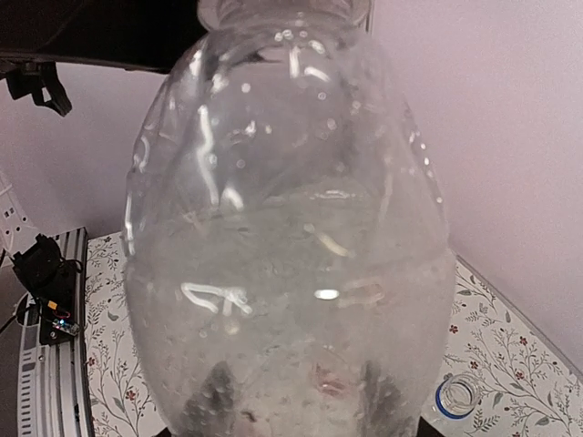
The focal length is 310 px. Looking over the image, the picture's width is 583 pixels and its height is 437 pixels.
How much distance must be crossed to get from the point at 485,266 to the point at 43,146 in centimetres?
94.2

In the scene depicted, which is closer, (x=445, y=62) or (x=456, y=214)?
(x=445, y=62)

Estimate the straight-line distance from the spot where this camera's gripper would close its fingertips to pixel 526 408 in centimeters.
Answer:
48.1

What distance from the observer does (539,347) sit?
0.40m

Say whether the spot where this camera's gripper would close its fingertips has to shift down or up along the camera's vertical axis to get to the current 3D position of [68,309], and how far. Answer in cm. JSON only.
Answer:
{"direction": "down", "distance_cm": 10.9}

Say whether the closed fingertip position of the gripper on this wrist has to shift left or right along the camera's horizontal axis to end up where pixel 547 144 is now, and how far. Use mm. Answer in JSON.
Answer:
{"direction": "right", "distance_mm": 411}

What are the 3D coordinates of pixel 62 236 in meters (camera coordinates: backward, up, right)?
(-0.598, -0.046, -0.547)

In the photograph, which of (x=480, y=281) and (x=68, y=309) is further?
(x=480, y=281)

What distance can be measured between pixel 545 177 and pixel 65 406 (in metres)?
0.82

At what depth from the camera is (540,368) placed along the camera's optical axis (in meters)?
0.36

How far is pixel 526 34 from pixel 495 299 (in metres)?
0.48

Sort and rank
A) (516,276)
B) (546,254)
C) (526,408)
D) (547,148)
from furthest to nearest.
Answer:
(516,276) > (546,254) > (547,148) > (526,408)

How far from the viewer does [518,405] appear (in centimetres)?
32.1

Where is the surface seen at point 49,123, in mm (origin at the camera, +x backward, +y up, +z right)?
(-470, 187, -485)

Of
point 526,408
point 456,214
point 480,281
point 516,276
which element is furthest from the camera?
point 456,214

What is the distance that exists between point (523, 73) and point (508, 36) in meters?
0.07

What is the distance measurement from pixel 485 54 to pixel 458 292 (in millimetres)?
442

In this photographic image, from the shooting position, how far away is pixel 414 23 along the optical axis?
542 mm

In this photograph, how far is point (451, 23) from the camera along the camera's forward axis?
46.5 cm

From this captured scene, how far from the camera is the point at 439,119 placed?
0.57m

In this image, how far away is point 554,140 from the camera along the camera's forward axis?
36.2cm

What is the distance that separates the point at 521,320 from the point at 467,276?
0.476 ft

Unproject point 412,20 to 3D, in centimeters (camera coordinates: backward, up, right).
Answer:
(-54.3, 42.3, 25.7)

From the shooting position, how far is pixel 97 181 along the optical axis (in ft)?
1.94

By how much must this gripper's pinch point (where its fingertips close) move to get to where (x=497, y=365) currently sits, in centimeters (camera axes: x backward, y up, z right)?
(-29.0, -18.6, 32.7)

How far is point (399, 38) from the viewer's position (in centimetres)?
59.2
